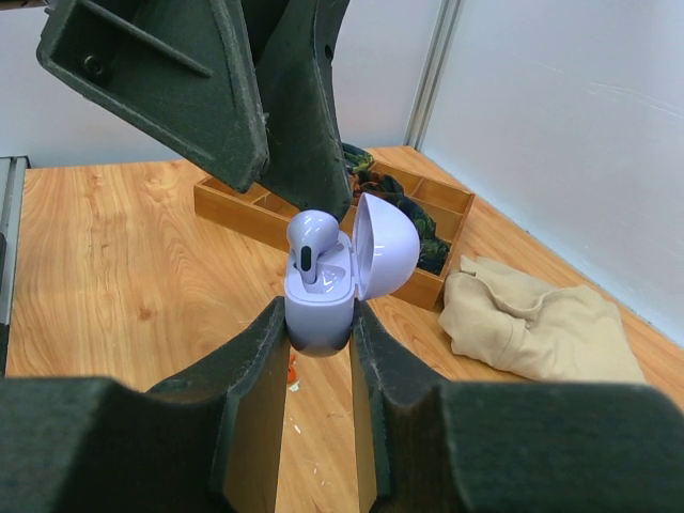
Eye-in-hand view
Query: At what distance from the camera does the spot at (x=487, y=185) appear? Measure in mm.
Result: Approximately 791 millimeters.
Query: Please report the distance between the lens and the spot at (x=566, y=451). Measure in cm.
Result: Approximately 3 centimeters.
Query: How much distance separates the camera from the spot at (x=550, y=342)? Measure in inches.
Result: About 18 inches.
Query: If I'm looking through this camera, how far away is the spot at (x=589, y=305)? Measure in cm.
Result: It's 50 centimeters away.
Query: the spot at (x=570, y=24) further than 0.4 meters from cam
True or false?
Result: true
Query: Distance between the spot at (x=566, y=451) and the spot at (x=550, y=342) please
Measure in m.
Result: It comes to 0.47 meters.
